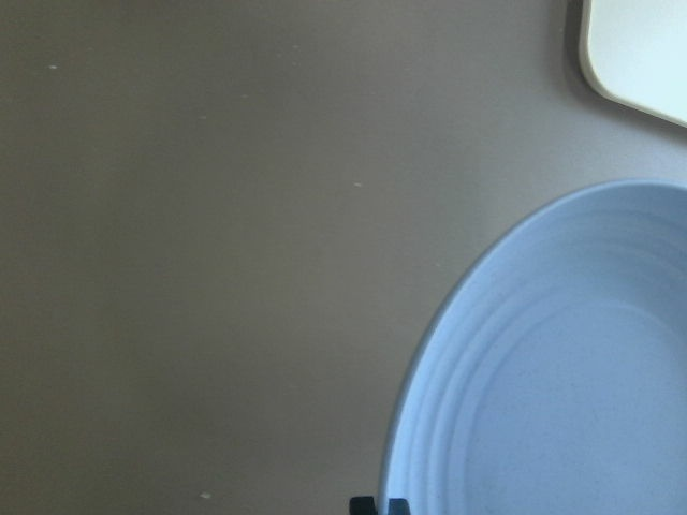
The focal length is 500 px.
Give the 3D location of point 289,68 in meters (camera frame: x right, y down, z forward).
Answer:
(-0.030, -0.107, 0.277)

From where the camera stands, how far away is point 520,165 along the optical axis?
0.339 m

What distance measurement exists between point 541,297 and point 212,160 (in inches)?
6.82

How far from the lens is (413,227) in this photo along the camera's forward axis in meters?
0.306

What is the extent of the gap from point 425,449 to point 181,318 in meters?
0.141

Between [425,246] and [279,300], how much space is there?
9.8 centimetres

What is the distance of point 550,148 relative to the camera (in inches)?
13.77

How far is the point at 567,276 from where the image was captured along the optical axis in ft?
0.643

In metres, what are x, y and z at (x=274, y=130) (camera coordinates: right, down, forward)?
(-0.038, -0.071, 0.273)

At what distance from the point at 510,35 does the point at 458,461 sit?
282 mm

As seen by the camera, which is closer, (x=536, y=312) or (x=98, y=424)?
(x=536, y=312)

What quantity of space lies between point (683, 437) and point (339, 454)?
16.8 cm

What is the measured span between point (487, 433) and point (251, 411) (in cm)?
13.1

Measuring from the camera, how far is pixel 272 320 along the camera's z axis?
27.1 cm

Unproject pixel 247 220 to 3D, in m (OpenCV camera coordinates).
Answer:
(-0.052, -0.021, 0.267)

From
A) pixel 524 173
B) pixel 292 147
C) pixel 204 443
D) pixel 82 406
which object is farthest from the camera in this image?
pixel 524 173

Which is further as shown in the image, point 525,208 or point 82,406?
point 525,208

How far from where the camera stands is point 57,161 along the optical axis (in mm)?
233

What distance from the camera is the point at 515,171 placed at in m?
0.338

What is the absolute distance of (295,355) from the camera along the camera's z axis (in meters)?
0.276

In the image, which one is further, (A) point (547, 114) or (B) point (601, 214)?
(A) point (547, 114)

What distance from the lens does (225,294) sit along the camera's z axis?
26.2 cm

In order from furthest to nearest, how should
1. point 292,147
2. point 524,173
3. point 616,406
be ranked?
point 524,173
point 292,147
point 616,406
